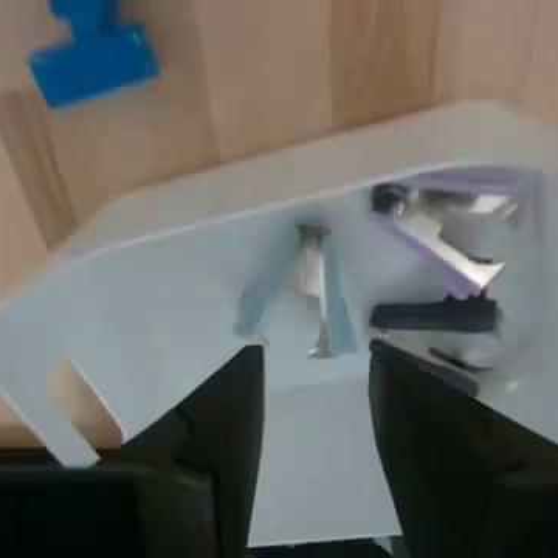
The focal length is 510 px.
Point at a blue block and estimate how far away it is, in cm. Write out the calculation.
Position in the image: (106, 62)
Edges: (37, 83), (147, 48)
Size in the image = √((147 - 37)² + (83 - 48)²) = 115 px
True size ≈ 3.7 cm
Distance from the camera = focal length × true size / size in the image = 510 × 3.7 / 115 = 16.4 cm
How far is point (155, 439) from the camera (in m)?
0.07
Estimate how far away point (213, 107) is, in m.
0.18
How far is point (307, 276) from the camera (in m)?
0.21
